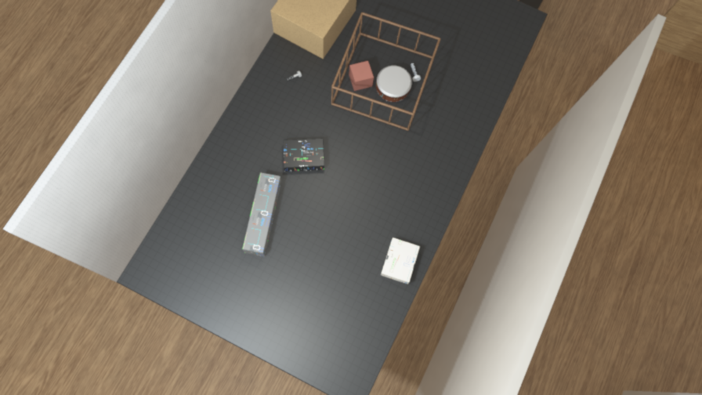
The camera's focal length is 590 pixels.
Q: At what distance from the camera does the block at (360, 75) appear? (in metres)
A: approximately 1.42 meters
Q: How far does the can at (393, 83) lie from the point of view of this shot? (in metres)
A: approximately 1.43 meters
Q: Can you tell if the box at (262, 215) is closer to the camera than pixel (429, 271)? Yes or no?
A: yes
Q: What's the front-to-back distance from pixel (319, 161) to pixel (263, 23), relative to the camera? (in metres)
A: approximately 0.60 meters
